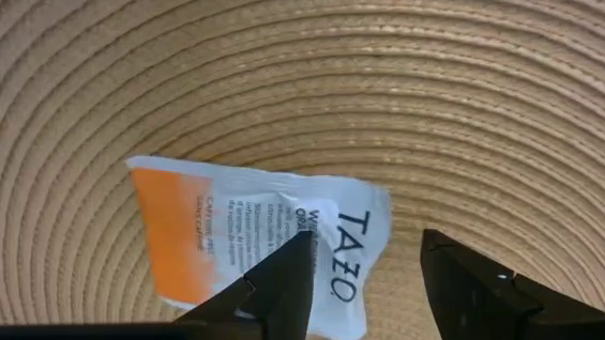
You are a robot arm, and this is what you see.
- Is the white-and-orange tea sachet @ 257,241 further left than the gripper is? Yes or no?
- Yes
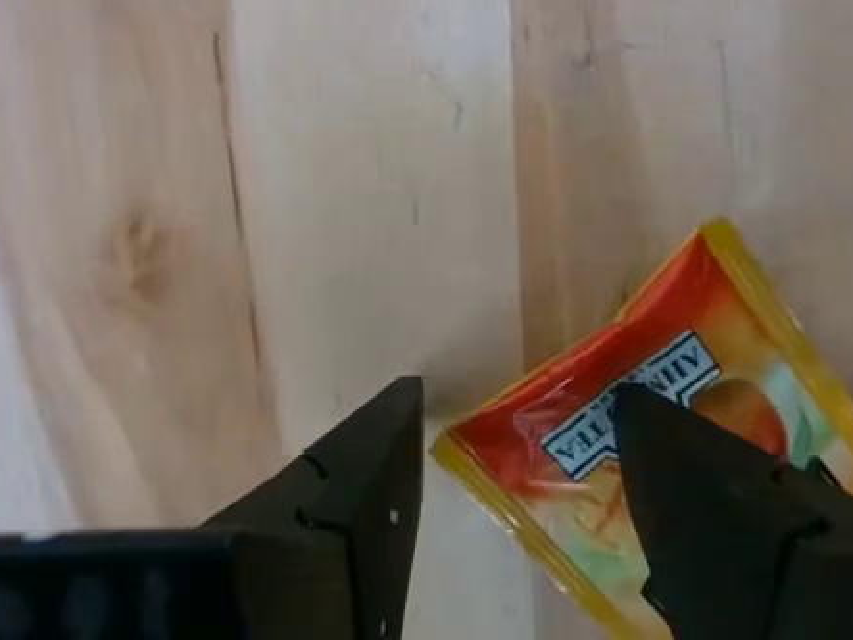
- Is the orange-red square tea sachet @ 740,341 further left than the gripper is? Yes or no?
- No
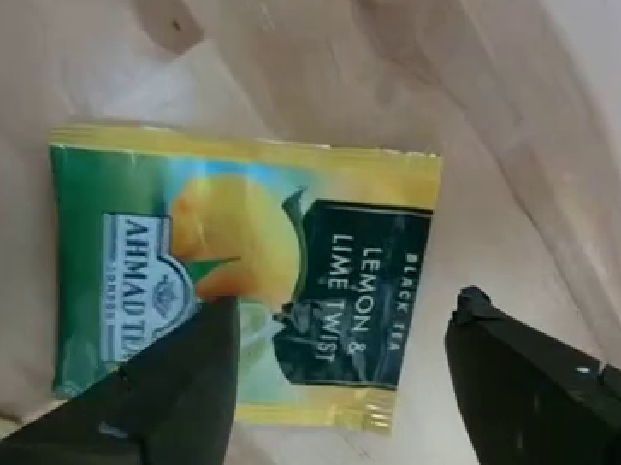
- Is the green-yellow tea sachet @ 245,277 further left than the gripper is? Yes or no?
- Yes
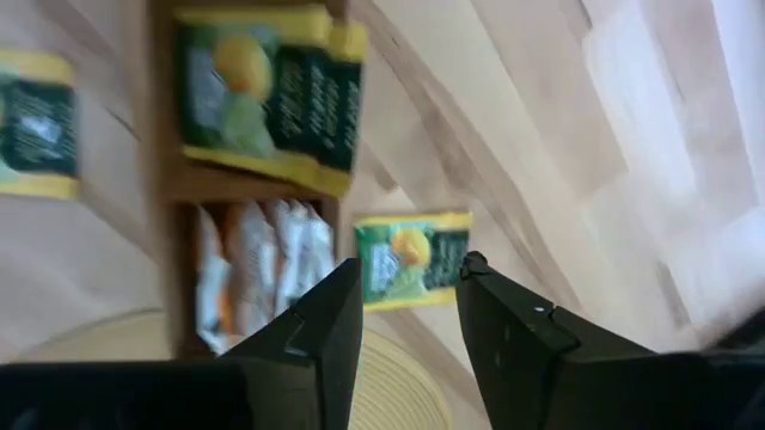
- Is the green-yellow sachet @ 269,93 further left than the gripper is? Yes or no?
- Yes
